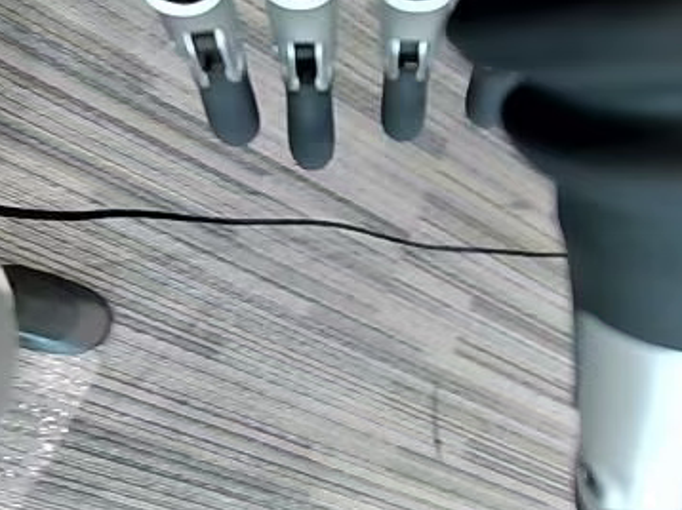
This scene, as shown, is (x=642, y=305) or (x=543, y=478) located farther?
(x=543, y=478)

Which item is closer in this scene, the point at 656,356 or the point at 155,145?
the point at 656,356

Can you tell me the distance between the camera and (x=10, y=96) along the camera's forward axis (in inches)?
21.48

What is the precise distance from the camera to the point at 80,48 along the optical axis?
22.31 inches

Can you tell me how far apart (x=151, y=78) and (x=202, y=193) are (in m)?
0.122

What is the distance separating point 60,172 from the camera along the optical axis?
559 millimetres

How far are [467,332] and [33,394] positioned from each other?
473 millimetres

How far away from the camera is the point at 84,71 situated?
567 millimetres

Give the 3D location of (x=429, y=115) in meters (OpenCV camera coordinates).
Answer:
(0.109, -0.172, 0.705)

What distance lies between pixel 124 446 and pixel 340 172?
1.185ft

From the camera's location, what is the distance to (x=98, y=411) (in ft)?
1.895

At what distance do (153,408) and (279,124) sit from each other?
322mm

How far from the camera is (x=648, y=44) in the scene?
0.226ft

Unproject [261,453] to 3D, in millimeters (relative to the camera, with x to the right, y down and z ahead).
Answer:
(-84, 213, 630)

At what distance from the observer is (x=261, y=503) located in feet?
2.061

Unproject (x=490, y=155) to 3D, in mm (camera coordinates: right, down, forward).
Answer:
(191, -129, 732)

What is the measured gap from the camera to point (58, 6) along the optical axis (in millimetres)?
561

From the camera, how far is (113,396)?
1.912ft

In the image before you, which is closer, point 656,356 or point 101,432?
point 656,356

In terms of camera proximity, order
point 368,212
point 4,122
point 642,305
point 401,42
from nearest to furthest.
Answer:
1. point 642,305
2. point 401,42
3. point 4,122
4. point 368,212

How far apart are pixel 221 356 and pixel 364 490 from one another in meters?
0.228

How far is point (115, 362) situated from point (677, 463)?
54.5 cm

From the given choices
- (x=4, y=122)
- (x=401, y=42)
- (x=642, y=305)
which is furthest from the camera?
(x=4, y=122)
